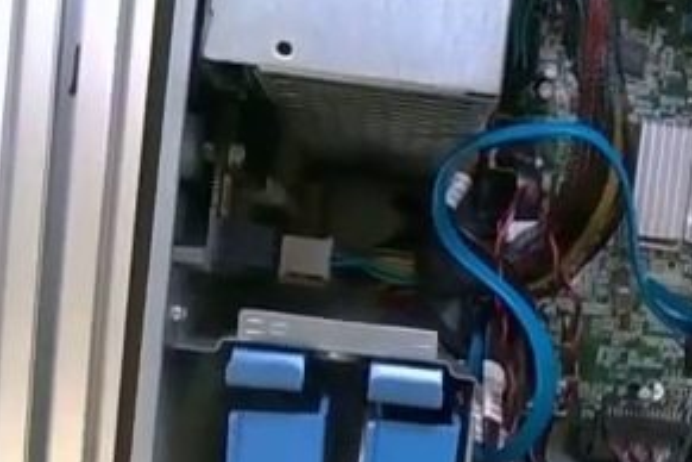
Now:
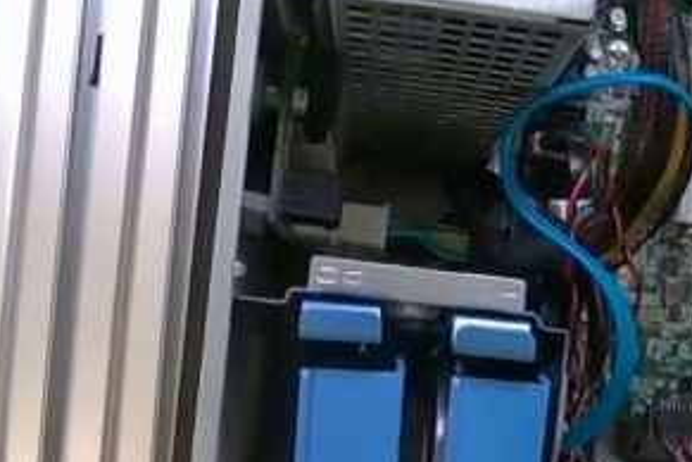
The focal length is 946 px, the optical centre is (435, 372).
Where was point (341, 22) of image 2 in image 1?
[270, 86]
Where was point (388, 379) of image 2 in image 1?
[311, 421]
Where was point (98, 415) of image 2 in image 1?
[78, 412]
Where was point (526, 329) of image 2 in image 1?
[437, 377]
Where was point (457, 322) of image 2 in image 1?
[374, 370]
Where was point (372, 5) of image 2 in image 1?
[294, 77]
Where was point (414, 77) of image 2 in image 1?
[352, 122]
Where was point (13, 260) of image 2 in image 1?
out of view
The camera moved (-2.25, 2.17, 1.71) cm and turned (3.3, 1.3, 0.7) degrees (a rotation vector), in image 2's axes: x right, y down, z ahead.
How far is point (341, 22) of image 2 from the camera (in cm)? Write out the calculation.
Match in image 1: (270, 86)
Lens distortion: small
Without the rotation = (270, 86) rotated by (-3.3, -1.3, -0.7) degrees = (247, 146)
Shift in y = 146 − 22 = 124 px
Pixels from centre = 146 − 372 = -226 px
Depth = (focal length × move down − pixels from centre × move ahead) / shift = (946 × 2.17 − (-226) × 1.71) / 124 = (2052.82 − (-386.46)) / 124 = 2439.28 / 124 = 19.7 cm
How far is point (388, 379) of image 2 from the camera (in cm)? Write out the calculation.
Match in image 1: (311, 421)
Lens distortion: small
Without the rotation = (311, 421) rotated by (-3.3, -1.3, -0.7) degrees = (289, 478)
Shift in x = 289 − 388 = -99 px
Pixels from centre = 289 − 435 = -146 px
Depth = (focal length × move right − pixels from centre × move ahead) / shift = (946 × (-2.25) − (-146) × 1.71) / (-99) = (-2128.5 − (-249.66)) / (-99) = -1878.84 / (-99) = 19.0 cm
